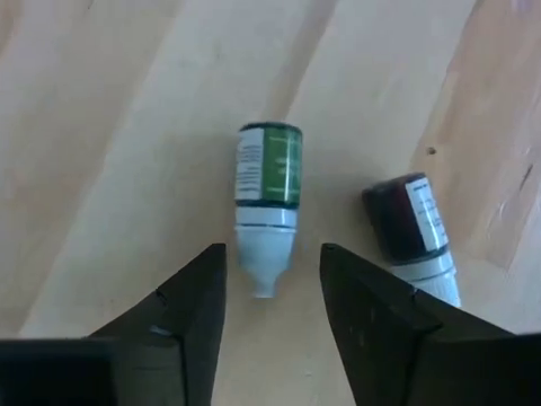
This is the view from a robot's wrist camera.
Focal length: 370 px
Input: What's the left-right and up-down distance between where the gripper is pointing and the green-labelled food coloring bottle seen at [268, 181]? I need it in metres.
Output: left by 0.00 / up by 0.03
